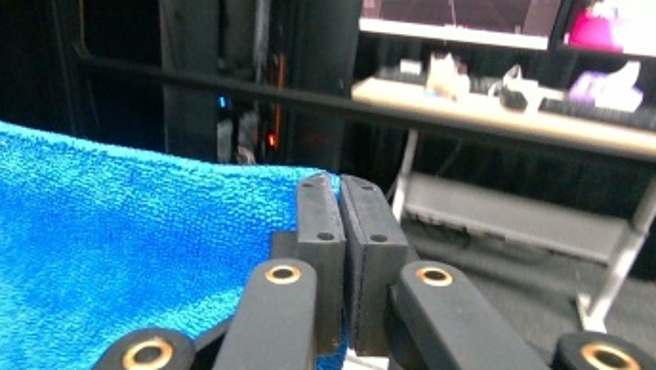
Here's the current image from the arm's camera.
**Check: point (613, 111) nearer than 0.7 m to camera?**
no

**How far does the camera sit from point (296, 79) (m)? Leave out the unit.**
1.90

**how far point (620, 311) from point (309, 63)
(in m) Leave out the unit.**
1.53

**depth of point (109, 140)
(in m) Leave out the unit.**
1.42

